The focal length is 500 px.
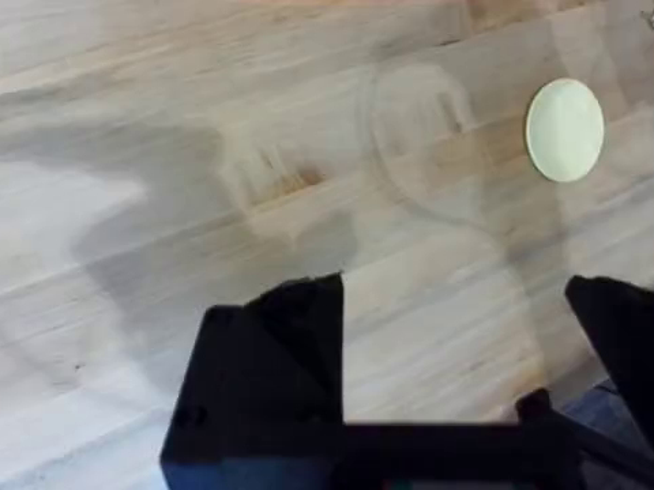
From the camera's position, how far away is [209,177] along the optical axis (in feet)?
1.41

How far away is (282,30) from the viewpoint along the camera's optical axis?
1.450ft

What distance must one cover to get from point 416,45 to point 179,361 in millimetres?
372

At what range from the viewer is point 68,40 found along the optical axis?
1.266 feet

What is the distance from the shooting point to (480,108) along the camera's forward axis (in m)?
0.52

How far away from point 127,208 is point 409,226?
0.26 m

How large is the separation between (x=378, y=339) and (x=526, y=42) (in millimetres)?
358

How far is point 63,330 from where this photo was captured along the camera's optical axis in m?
0.40

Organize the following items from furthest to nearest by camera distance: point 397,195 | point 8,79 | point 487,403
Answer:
point 487,403
point 397,195
point 8,79

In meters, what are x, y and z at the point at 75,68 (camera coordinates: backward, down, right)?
(-0.389, -0.136, -0.193)

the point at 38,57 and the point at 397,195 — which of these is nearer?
the point at 38,57

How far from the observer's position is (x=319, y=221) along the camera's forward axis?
0.47 meters

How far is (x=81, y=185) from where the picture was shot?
39.7 centimetres

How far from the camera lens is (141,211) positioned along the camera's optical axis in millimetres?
414

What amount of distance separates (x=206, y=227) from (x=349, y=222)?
0.442 feet

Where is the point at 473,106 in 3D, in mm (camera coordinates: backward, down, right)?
(-518, -145, 154)

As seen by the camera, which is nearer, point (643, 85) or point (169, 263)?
point (169, 263)

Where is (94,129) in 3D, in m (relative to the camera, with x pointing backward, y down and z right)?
(-0.398, -0.090, -0.182)

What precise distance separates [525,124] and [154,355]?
17.57 inches

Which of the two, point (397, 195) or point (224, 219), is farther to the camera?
point (397, 195)

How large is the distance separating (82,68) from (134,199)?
106 mm

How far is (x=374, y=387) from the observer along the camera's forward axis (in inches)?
19.92

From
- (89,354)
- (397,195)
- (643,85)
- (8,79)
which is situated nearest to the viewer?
(8,79)
